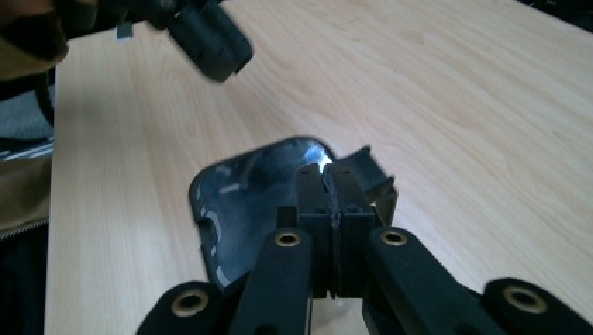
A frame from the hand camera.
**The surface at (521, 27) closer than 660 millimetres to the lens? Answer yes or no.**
yes

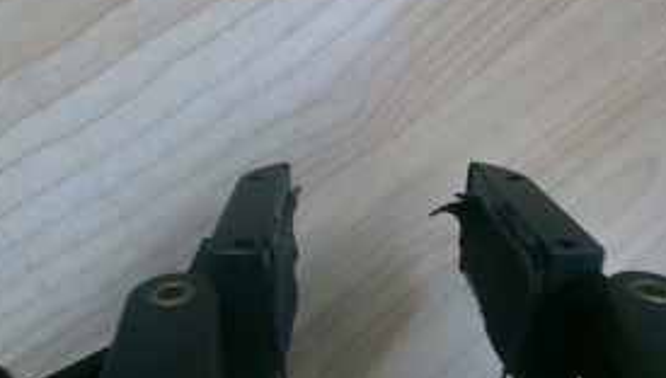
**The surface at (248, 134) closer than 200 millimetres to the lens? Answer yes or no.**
yes

